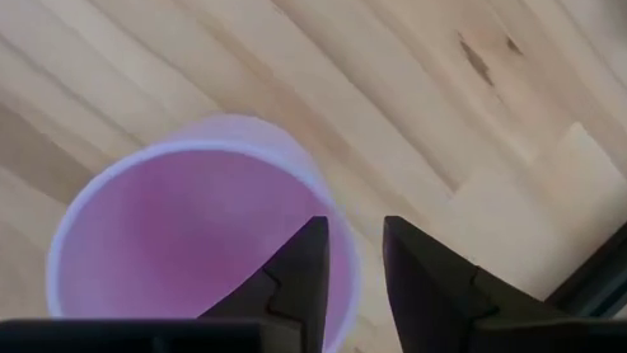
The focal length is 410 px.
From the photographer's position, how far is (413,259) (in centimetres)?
8.3

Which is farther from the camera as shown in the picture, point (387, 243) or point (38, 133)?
point (38, 133)

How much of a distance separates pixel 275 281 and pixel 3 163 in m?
0.183

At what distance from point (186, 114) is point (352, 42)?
0.087 m

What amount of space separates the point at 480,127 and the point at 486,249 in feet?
0.230

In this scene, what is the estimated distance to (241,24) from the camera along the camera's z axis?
0.189m

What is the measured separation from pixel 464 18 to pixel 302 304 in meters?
0.187

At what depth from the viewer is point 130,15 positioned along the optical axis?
0.183 meters

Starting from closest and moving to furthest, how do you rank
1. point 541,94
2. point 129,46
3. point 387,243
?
1. point 387,243
2. point 129,46
3. point 541,94

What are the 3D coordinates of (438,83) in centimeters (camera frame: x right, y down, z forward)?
(6.4, -4.8, 20.7)

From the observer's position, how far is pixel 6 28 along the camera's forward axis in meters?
0.178

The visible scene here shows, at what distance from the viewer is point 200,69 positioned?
0.191 metres

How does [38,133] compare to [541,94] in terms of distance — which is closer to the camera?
[38,133]

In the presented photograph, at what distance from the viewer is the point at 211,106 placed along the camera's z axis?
19.6 centimetres

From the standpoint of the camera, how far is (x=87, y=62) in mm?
185

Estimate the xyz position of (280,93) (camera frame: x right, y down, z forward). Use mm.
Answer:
(-16, -40, 198)

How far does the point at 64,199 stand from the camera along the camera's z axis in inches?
7.77
